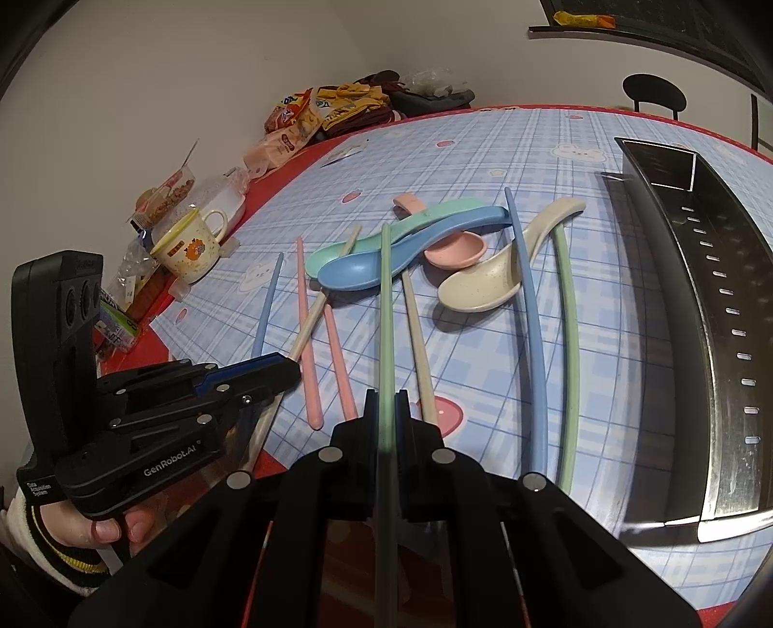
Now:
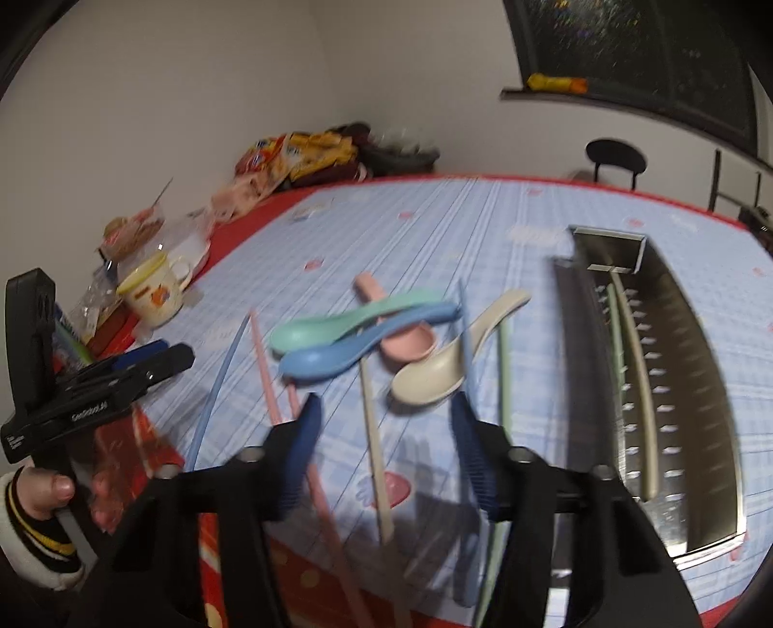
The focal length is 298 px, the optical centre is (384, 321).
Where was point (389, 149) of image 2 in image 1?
[421, 92]
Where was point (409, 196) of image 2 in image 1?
[446, 127]
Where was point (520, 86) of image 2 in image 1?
[546, 23]
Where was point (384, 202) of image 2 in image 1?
[421, 134]
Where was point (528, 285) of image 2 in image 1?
[580, 196]
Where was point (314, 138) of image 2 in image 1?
[343, 89]
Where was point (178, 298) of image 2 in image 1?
[215, 250]
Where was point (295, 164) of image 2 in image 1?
[326, 115]
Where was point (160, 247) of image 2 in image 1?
[192, 205]
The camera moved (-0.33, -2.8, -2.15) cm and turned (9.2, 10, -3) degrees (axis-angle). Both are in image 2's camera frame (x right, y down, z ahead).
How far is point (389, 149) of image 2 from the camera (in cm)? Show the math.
Same point in image 1: (421, 92)
Lens distortion: too large to triangulate
Depth by eye ≈ 98.5 cm
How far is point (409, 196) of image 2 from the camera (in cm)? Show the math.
Same point in image 1: (446, 127)
Lens distortion: too large to triangulate
Depth by eye ≈ 49.7 cm
